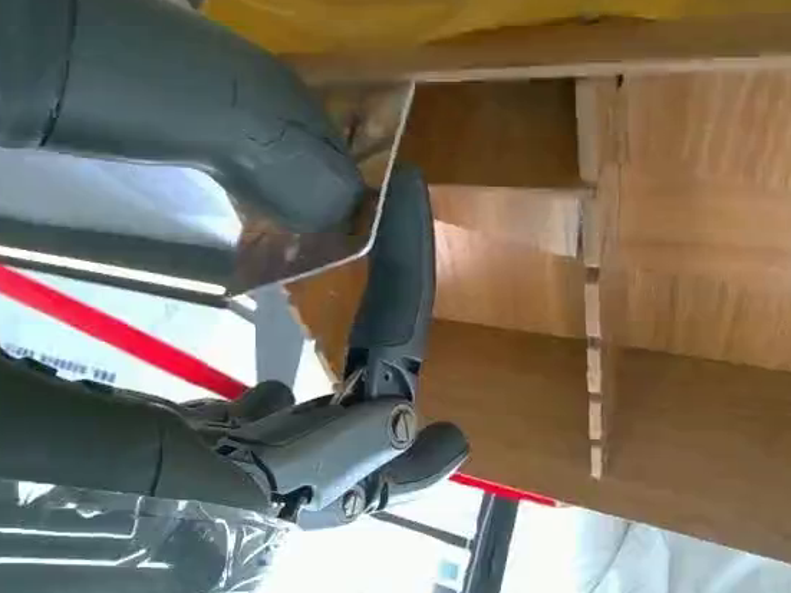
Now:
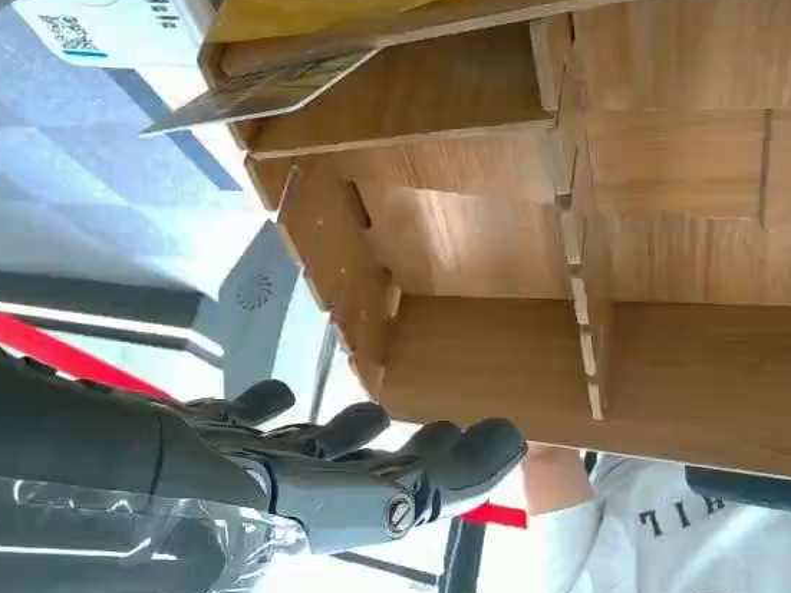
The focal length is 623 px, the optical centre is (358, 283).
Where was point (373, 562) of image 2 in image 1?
[407, 523]
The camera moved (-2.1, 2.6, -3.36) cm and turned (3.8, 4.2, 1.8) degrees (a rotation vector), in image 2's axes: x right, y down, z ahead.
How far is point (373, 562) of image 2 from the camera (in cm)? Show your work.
In image 1: (407, 523)
Lens distortion: small
With the camera's turn undone = (407, 523) rotated by (-3.8, -4.2, -1.8) degrees = (370, 570)
Disparity in y = 570 − 562 = 8 px, too small to triangulate
Depth by eye ≈ 363.5 cm
